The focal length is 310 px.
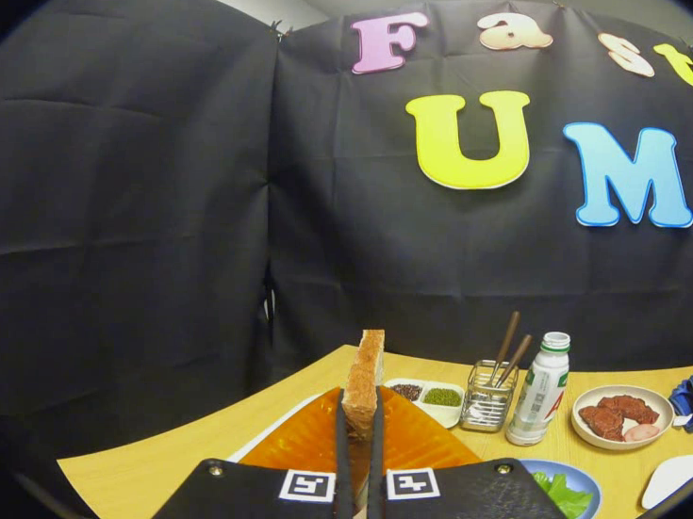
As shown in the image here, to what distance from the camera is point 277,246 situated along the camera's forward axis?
97.0 cm

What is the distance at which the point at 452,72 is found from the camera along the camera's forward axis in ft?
2.197

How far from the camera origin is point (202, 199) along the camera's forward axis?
2.512 ft

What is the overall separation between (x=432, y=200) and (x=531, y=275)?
0.314 m

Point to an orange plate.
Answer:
(412, 444)

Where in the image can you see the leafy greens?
(562, 494)

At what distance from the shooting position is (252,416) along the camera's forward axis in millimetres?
467

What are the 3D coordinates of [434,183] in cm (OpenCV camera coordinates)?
(21.2, -21.6, 71.4)

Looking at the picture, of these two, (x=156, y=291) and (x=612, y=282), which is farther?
(x=156, y=291)

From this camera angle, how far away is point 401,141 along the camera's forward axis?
2.457 ft

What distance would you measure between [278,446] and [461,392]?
20.73 inches

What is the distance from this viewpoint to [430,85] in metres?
0.703

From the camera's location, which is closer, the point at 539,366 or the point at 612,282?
the point at 539,366

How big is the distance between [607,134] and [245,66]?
1.071 metres

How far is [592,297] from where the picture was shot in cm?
53.7

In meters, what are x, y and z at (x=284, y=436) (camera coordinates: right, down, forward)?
(-0.023, 0.072, 0.091)

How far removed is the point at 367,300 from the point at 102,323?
0.699m

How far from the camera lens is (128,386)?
0.588 m

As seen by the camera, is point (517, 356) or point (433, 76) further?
point (433, 76)
